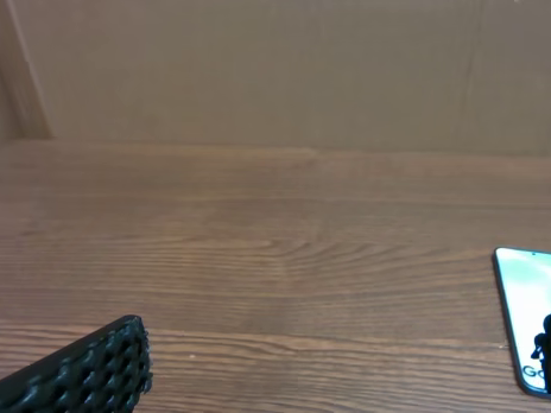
the phone fingertip range (cm) = 31.8
